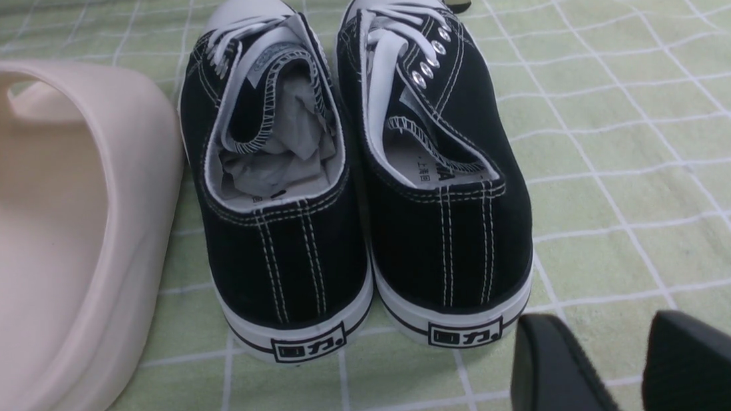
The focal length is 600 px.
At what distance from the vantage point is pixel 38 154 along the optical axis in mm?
333

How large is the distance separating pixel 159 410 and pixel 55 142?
0.170 meters

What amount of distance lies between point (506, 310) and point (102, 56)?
38.6cm

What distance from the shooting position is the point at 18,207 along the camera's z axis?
12.27 inches

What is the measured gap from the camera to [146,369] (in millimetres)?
274

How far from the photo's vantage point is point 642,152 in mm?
357

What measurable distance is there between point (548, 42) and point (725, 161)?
0.535 ft

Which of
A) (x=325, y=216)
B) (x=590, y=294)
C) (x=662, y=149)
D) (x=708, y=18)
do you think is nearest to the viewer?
(x=325, y=216)

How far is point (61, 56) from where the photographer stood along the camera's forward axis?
19.16 inches

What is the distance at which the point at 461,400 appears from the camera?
248 millimetres

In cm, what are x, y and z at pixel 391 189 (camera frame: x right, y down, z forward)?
(1.0, -0.6, 22.9)

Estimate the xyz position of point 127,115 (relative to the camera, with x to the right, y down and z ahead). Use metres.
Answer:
(-0.110, -0.041, 0.280)

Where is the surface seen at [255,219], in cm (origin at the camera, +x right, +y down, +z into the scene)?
(-4.0, 0.5, 21.9)

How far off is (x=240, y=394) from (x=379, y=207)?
0.102 m

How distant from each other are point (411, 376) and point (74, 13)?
0.476 meters

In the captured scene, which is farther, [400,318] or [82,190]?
[82,190]

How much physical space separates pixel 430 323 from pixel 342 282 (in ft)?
0.135

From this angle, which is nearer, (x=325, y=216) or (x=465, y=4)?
(x=325, y=216)

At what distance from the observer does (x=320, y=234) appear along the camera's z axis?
0.748 feet

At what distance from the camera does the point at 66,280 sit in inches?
11.64

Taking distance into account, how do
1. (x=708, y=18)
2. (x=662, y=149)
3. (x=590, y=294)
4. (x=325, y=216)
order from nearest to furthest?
(x=325, y=216), (x=590, y=294), (x=662, y=149), (x=708, y=18)

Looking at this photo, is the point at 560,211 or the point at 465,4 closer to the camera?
the point at 560,211

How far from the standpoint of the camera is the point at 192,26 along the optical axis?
0.505 m
